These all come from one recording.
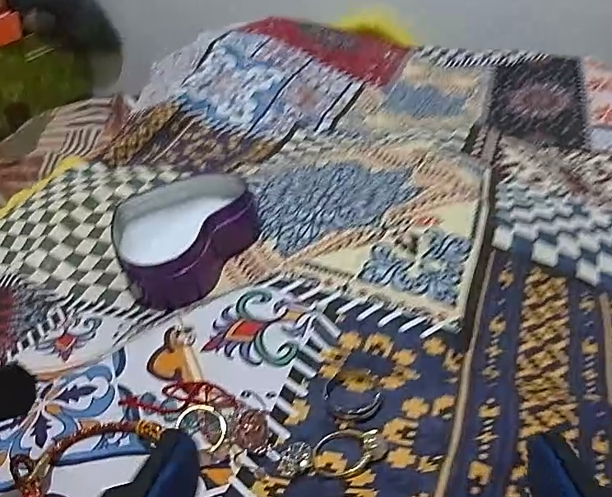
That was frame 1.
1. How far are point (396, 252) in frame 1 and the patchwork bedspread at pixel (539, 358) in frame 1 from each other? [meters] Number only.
0.092
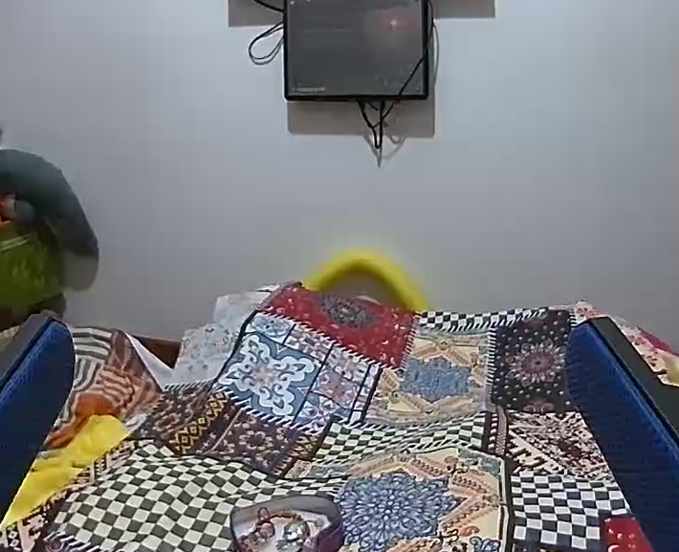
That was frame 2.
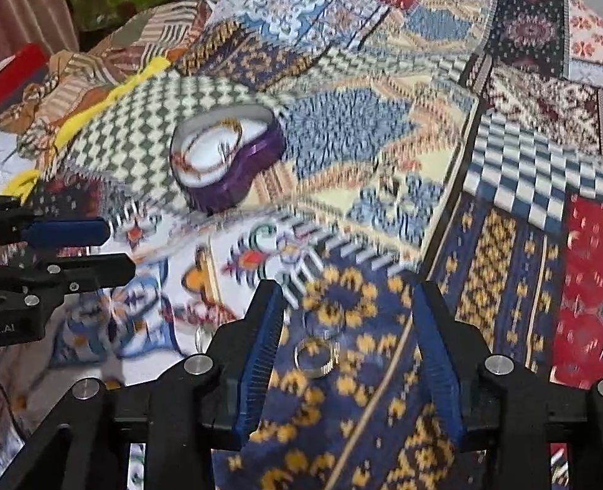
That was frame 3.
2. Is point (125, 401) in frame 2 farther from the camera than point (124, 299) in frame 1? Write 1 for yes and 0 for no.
1
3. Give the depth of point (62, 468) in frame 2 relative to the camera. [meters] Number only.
0.653
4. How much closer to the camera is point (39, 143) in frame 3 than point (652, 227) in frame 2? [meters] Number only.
0.837
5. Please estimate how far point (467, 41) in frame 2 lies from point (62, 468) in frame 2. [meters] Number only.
1.382
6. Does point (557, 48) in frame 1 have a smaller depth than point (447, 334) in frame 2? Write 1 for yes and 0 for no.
0
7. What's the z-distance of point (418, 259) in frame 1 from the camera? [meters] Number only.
0.265
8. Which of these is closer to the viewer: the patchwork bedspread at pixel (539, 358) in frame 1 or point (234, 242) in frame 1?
patchwork bedspread at pixel (539, 358) in frame 1
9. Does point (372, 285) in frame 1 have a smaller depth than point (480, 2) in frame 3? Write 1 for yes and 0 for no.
1
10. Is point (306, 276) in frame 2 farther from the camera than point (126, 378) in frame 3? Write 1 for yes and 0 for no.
1
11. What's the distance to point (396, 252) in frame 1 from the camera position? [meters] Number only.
0.265
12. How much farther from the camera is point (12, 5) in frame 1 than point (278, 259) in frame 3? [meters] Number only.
1.058
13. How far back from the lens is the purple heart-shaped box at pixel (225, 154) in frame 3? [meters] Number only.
0.306
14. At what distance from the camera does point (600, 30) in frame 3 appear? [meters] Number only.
0.426
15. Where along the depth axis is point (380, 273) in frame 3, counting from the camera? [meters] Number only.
0.224
